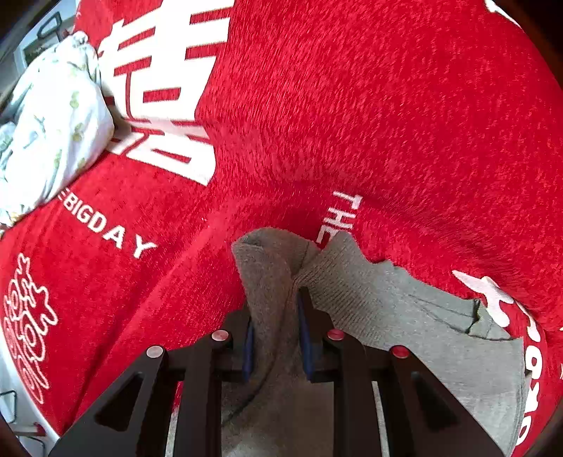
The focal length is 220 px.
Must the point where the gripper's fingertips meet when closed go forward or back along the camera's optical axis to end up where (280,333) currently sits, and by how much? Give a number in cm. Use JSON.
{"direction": "back", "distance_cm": 3.2}

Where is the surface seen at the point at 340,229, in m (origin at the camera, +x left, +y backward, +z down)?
(-0.068, -0.222, -0.012)

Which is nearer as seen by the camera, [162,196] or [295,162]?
[295,162]

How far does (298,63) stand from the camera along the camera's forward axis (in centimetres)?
13.9

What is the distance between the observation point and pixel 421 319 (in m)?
0.156

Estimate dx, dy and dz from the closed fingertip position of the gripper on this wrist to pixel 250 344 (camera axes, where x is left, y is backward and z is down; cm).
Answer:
(1.1, 5.0, 0.5)

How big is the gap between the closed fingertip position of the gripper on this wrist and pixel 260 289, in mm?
31

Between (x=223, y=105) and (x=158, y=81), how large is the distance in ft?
0.437

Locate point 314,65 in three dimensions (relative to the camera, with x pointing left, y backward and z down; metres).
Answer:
(-0.032, -0.133, -0.143)

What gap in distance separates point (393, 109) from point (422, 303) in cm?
17.1

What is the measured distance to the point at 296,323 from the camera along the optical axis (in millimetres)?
103

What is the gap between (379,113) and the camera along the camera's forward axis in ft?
0.418

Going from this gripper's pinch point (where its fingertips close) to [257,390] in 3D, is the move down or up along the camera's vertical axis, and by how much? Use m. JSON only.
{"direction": "down", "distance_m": 0.032}

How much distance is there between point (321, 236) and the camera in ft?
0.708

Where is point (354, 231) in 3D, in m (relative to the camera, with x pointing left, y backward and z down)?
(-0.084, -0.223, -0.010)

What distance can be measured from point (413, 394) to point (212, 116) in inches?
10.23

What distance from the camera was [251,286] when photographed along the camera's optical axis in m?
0.103

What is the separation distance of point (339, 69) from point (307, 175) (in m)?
0.110

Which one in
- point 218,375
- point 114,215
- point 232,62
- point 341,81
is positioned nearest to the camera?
point 218,375

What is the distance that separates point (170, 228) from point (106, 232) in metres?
0.087

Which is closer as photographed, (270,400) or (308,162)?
(270,400)

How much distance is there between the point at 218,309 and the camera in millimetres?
169

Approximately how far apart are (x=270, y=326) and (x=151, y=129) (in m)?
0.358

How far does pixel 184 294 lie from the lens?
180mm

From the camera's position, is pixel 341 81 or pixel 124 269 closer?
pixel 341 81

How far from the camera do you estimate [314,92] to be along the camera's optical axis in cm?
14.3

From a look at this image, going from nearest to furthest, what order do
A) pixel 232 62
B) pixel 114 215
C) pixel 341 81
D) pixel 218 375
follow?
pixel 218 375 → pixel 341 81 → pixel 232 62 → pixel 114 215
